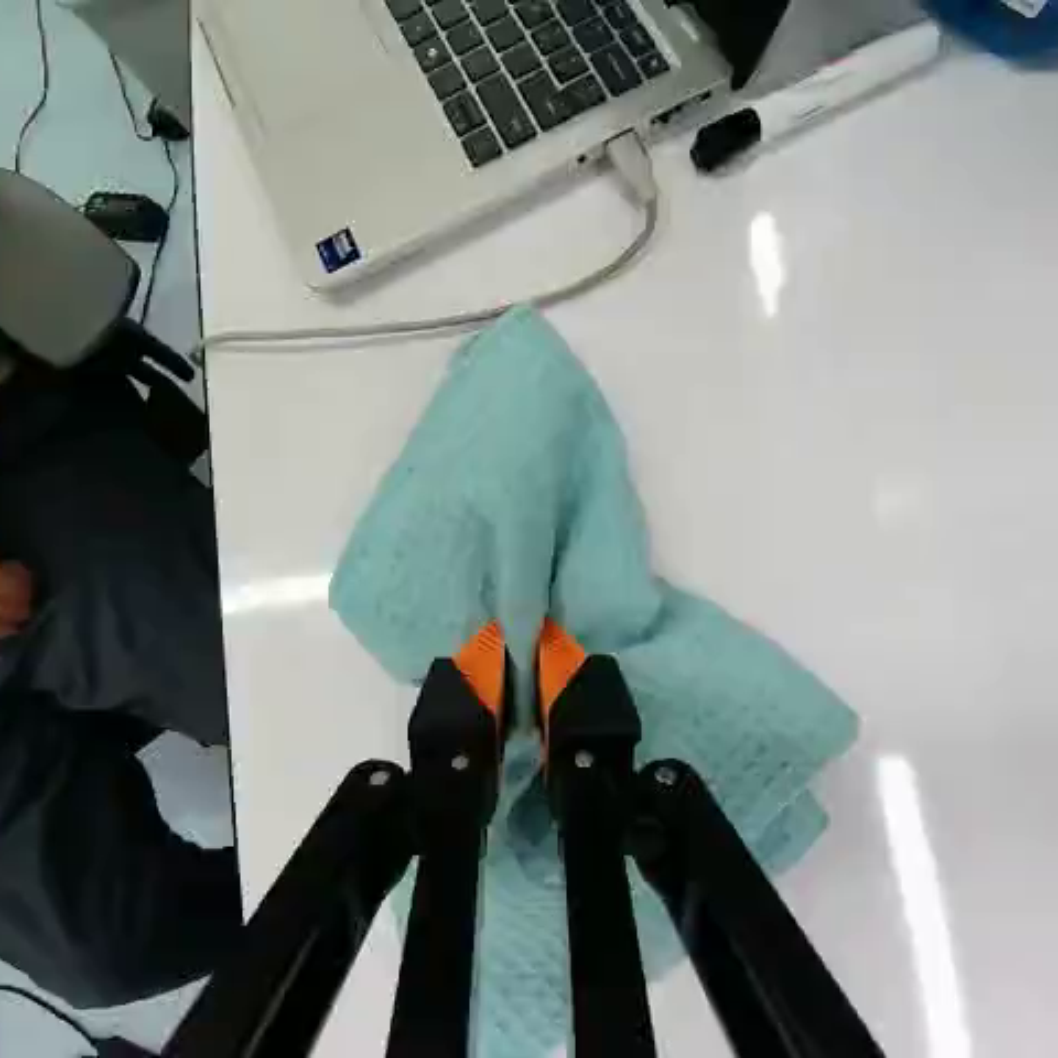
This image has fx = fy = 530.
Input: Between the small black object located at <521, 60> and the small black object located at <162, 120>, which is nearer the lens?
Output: small black object located at <521, 60>
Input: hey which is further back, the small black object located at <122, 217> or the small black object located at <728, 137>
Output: small black object located at <122, 217>
